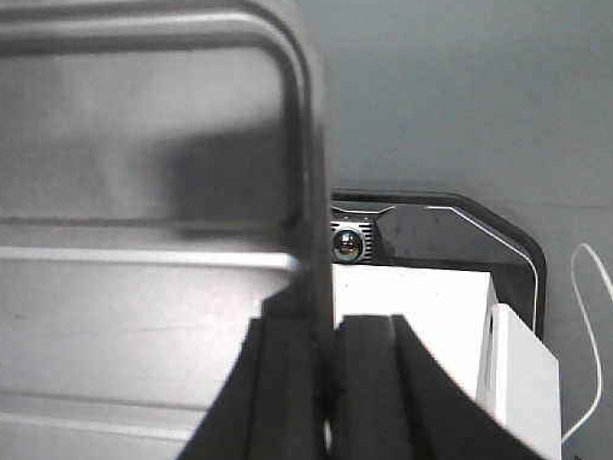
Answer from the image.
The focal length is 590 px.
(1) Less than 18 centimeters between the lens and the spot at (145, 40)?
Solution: Yes.
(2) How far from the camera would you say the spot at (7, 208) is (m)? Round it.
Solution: 0.14 meters, roughly.
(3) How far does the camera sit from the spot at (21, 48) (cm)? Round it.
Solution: 14 centimeters, roughly.
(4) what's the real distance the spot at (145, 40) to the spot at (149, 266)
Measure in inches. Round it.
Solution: 2 inches or so.
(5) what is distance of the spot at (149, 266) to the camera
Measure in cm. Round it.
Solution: I'd estimate 14 centimeters.
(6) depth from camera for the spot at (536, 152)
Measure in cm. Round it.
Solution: I'd say 99 centimeters.
